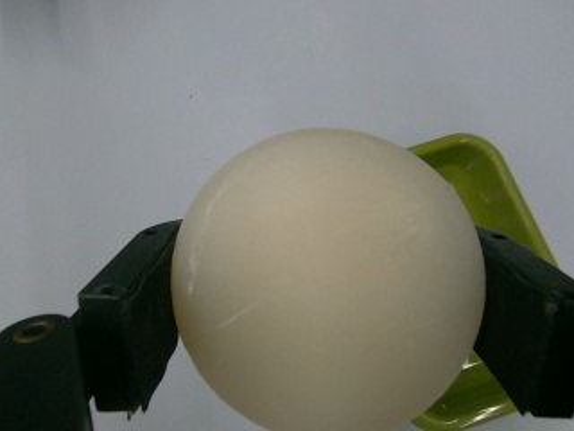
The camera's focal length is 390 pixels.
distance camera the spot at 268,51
The camera is separated from the spot at 268,51 by 26.0 centimeters.
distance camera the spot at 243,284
The camera is separated from the spot at 243,284 by 7.4 centimeters.
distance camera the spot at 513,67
The camera is separated from the spot at 513,67 by 25.2 centimeters.
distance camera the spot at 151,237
The camera is separated from the spot at 151,237 by 8.6 centimeters.
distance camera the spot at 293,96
The camera is separated from the spot at 293,96 by 25.0 centimeters.
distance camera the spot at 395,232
The camera is separated from the spot at 395,232 by 7.4 centimeters.
